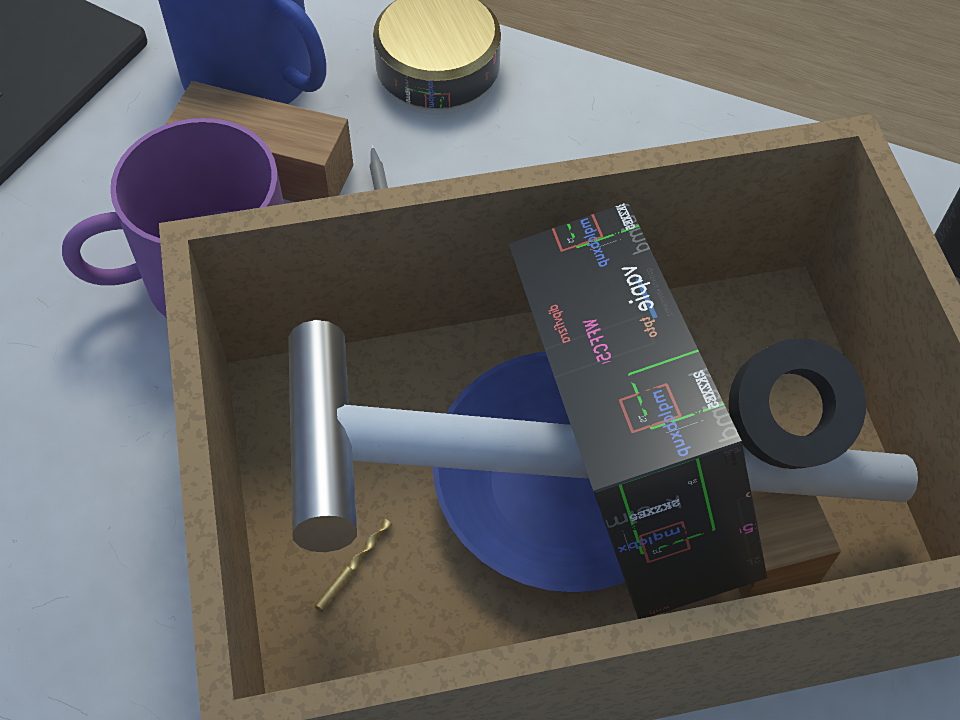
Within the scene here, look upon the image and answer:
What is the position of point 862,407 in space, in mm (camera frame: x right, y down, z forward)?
(181, 22, 567)

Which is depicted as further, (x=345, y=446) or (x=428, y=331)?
(x=428, y=331)

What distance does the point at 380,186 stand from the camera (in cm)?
75.9

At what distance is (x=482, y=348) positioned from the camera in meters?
0.704

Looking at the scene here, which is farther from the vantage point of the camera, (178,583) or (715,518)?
(178,583)

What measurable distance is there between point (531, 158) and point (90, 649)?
402 millimetres

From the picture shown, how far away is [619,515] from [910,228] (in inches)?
9.11

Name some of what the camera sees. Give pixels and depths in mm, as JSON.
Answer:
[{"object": "box", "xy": [642, 412], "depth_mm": 506}]

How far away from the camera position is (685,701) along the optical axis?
577 mm

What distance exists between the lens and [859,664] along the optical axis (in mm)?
585

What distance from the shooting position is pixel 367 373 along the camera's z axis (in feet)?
2.277

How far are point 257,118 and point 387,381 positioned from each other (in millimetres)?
189

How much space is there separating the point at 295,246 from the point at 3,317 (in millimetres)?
214

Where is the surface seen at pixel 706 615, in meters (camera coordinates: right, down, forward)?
(0.094, 0.106, 0.498)

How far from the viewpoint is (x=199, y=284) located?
0.616m

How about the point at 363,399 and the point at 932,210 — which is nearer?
the point at 363,399

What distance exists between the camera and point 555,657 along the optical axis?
1.602ft

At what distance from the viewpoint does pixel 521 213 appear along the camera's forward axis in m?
0.635
